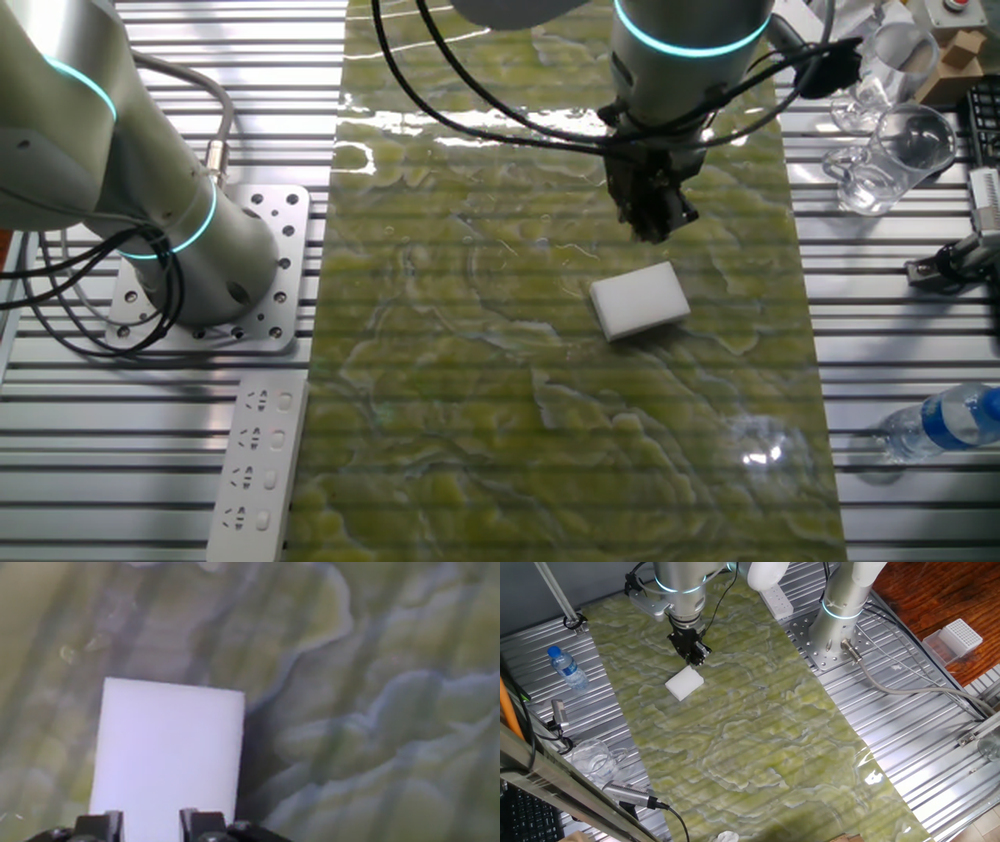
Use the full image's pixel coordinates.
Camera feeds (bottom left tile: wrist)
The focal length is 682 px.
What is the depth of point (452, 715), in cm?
36.7
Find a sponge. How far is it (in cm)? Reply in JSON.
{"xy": [168, 757], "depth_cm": 32.5}
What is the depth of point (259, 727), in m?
0.36
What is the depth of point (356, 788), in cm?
36.0
